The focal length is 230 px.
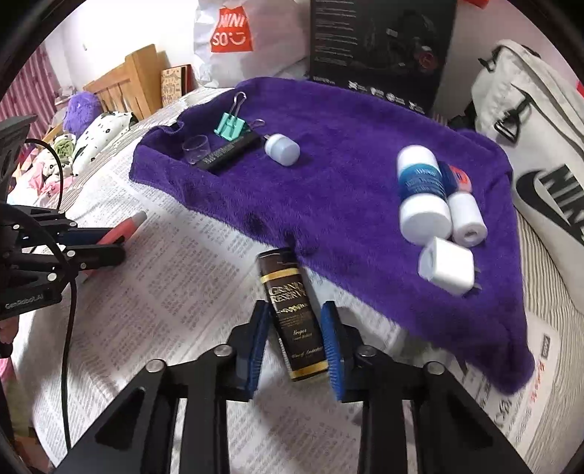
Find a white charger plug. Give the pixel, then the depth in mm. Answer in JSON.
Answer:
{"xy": [447, 266], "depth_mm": 104}

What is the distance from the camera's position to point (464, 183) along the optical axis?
0.512 ft

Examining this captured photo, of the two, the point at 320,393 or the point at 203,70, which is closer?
the point at 320,393

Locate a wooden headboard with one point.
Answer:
(124, 83)

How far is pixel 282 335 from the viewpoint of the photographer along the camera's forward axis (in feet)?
0.356

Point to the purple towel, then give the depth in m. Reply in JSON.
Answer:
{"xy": [347, 146], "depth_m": 0.208}

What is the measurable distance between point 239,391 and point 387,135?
0.260m

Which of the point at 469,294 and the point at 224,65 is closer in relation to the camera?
the point at 469,294

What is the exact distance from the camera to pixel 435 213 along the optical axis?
116mm

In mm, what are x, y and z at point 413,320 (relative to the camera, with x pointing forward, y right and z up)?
(103, 64, -44)

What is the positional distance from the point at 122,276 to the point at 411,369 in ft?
0.623

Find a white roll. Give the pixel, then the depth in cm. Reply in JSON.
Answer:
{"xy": [467, 220], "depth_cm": 12.2}

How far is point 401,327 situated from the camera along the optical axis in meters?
0.115

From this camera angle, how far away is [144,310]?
12.4cm

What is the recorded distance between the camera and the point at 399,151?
8.08 inches

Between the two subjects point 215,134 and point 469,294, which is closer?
point 469,294

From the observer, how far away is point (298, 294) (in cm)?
11.9

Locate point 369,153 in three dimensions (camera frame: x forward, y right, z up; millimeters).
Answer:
(202, 74, 82)

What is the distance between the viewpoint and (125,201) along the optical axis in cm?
18.6

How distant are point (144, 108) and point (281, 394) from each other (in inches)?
38.22

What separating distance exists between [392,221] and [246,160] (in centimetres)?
13.5
